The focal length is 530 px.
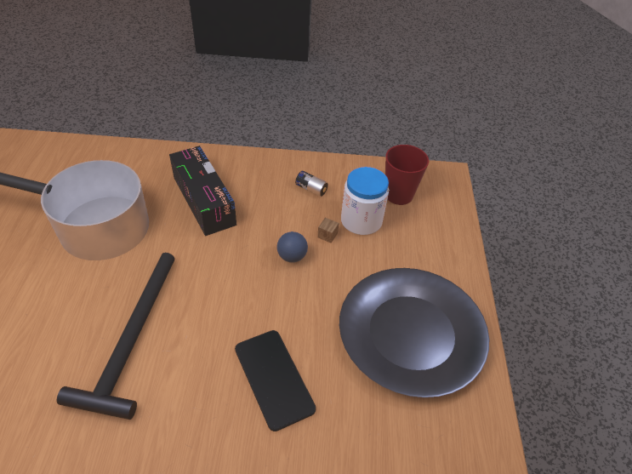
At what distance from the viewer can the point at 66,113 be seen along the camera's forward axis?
7.382 feet

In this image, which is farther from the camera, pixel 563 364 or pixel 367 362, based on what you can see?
pixel 563 364

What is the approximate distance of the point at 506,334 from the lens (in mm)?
1629

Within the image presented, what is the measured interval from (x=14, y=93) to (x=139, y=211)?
1774mm

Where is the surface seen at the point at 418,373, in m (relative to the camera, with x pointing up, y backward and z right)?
(-0.216, -0.846, 0.162)

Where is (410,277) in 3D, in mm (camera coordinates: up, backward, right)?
(-74, -963, 170)

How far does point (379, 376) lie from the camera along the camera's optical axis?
0.829 metres

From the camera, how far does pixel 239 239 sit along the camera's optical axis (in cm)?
102.3

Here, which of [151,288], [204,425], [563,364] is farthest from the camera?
[563,364]

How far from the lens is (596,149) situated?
2.261m

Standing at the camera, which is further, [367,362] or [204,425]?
[367,362]

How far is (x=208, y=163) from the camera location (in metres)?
1.064

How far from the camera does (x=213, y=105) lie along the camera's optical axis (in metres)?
2.340

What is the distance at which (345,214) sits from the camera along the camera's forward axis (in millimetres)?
1026

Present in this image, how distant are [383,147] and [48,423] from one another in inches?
66.91

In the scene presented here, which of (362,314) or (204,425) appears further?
(362,314)

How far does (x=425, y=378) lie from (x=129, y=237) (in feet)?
1.879

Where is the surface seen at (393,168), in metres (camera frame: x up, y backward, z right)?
(0.131, -1.033, 0.150)

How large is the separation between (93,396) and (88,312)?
172mm

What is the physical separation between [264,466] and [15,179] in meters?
0.663

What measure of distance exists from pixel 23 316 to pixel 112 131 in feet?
4.774

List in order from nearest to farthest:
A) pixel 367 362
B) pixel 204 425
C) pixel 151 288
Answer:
pixel 204 425
pixel 367 362
pixel 151 288

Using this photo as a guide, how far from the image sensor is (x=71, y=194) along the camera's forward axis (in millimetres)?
1027
